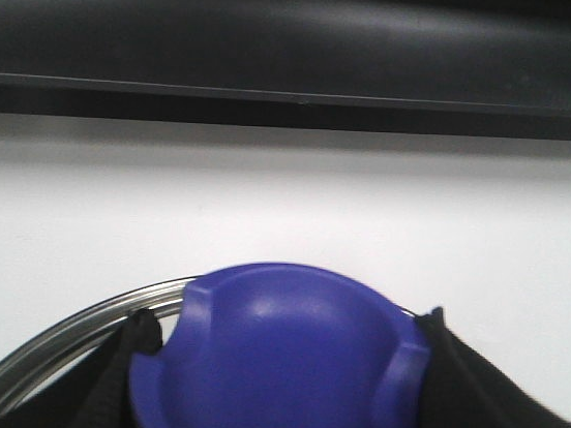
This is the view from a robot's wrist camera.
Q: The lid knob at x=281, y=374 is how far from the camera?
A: 112mm
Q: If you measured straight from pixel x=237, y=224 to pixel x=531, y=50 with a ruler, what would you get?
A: 251mm
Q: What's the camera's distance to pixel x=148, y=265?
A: 402mm
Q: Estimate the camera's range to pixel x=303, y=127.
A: 327mm
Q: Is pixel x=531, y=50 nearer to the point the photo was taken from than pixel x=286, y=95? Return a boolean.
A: false
